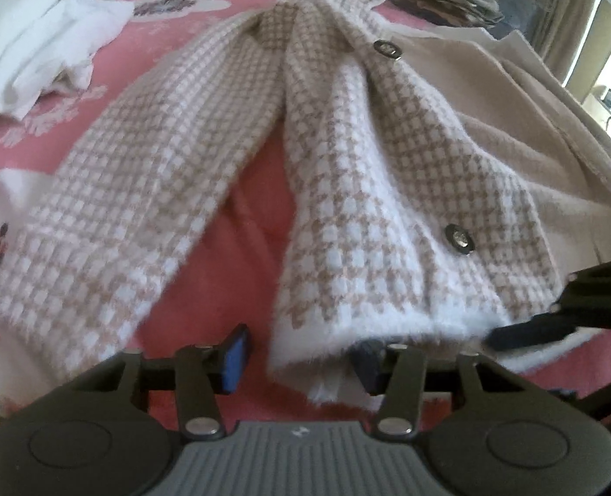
> depth check: the surface at column 363, row 238 vs the surface at column 128, row 90, which is farther
A. the surface at column 363, row 238
B. the surface at column 128, row 90
B
> camera to the surface at column 200, row 277 distance pls
A. 31 cm
B. 16 cm
B
> How far from the camera would you say the surface at column 344, row 294 is?
A. 8 cm
B. 5 cm
C. 13 cm
C
